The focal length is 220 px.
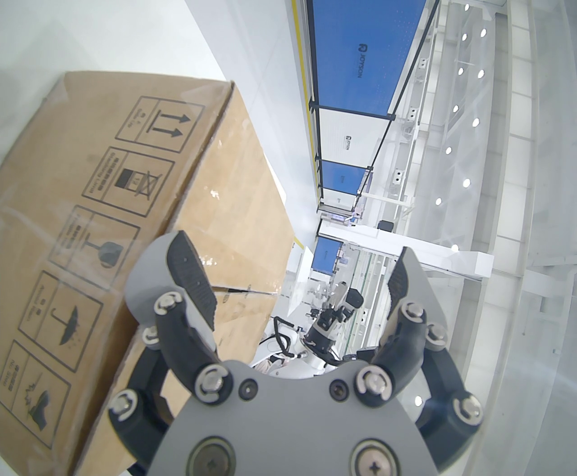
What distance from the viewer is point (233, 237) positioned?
167 mm

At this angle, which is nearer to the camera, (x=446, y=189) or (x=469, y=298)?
(x=469, y=298)

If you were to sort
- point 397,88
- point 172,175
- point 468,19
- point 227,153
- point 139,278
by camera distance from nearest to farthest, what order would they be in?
point 139,278, point 172,175, point 227,153, point 397,88, point 468,19

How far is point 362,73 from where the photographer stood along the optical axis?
2260 mm

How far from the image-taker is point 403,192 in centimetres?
601.5

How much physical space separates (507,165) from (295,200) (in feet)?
13.903

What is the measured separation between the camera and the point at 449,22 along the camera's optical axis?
510.5 centimetres

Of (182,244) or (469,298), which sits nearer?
(182,244)

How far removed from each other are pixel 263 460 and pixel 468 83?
772.4 cm

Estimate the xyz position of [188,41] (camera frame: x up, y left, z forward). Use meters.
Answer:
(0.245, 0.133, 0.253)

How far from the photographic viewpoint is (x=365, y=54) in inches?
80.46

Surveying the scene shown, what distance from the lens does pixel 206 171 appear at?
0.118m

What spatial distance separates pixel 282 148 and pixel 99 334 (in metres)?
2.660

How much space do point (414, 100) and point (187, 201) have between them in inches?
281.69

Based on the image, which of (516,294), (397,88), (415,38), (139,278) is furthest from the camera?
(516,294)

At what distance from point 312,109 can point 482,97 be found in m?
4.689

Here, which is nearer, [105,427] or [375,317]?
[105,427]

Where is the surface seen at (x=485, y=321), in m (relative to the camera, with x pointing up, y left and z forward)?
(-1.583, -3.619, 3.878)

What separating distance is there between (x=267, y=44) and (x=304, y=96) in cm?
116.9

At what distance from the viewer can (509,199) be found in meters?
3.900

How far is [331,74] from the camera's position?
2371 millimetres

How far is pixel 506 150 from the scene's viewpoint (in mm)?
3952

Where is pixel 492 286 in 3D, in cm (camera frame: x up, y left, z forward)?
(-93.2, -375.9, 389.4)
